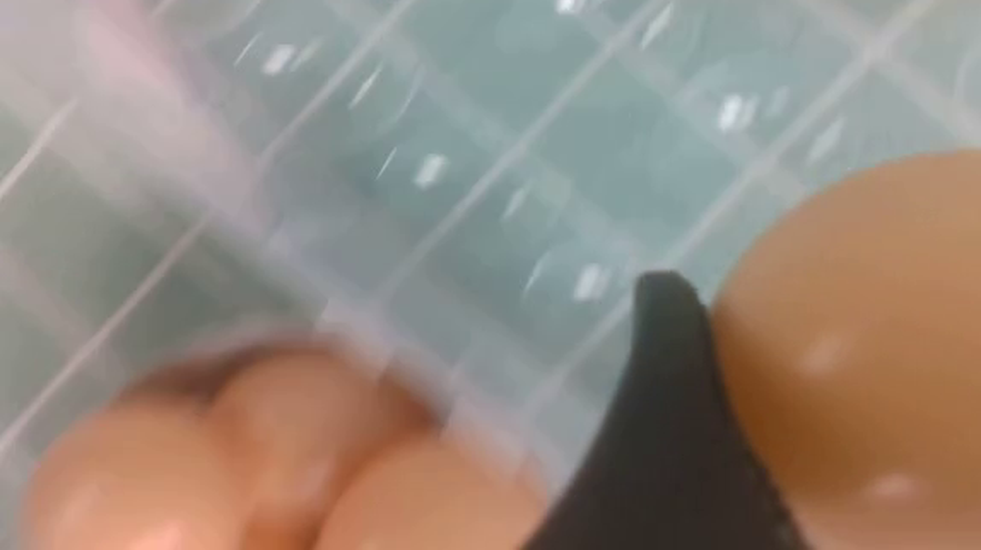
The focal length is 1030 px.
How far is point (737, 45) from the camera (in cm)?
25.1
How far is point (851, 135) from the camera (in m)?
0.25
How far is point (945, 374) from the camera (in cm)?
9.4
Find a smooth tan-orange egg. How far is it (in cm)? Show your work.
Pixel: (422, 497)
Endpoints: (347, 493), (530, 493)
Apparent span = 530 - 347 = 183 px
True span ≈ 3.7 cm
Distance from the camera = focal length × true span / apparent span = 1030 × 3.7 / 183 = 20.8 cm
